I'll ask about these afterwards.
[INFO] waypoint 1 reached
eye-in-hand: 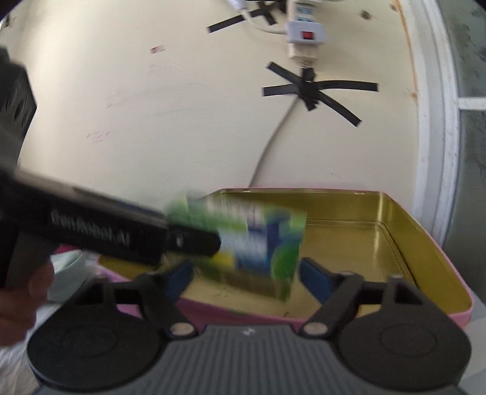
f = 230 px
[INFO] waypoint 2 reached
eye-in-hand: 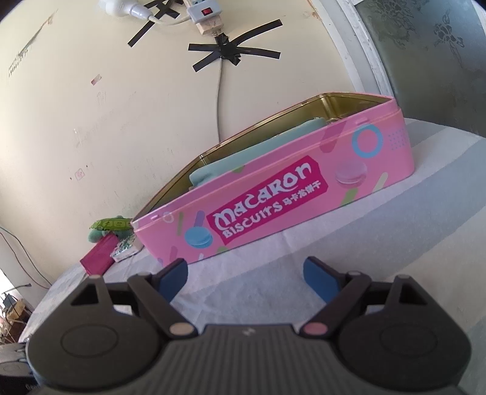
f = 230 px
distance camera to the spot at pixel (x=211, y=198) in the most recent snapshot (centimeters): 19.4
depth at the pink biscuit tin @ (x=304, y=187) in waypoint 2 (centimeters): 18.3
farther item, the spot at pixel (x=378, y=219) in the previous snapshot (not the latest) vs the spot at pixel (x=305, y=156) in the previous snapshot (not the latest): spot at pixel (x=305, y=156) in the previous snapshot (not the latest)
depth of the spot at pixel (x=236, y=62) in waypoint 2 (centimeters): 42.9
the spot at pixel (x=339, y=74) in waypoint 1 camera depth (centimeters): 35.7
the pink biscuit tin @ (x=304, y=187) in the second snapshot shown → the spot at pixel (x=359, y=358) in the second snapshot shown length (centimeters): 15.2
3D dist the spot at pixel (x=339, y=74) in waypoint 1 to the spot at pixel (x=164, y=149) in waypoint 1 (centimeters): 39.3
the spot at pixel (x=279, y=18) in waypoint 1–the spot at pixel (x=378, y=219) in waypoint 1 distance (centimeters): 43.2
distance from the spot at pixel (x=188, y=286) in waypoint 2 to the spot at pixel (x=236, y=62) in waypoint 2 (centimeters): 46.3
